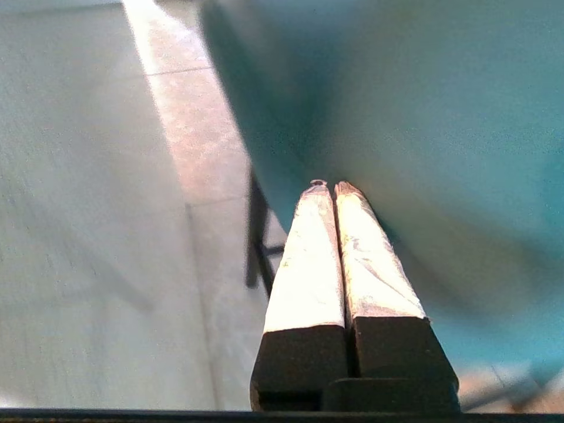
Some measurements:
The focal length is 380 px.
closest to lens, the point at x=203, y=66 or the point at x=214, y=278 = point at x=214, y=278
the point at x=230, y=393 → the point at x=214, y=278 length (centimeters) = 25
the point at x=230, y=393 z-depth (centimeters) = 70
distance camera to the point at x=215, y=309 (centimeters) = 80
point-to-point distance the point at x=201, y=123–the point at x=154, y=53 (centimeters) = 44
